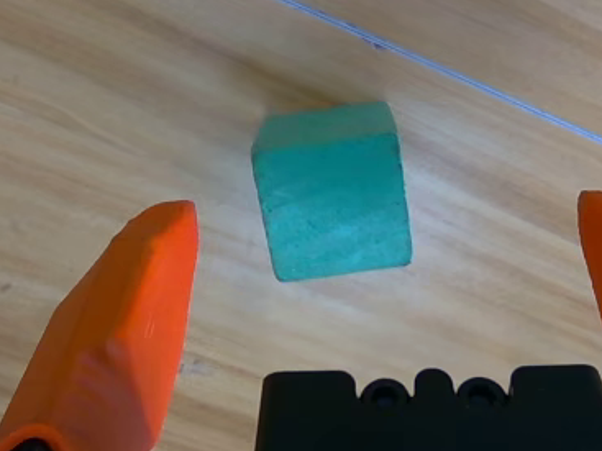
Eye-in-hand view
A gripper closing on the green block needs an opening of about 4cm.
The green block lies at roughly 18cm from the camera.
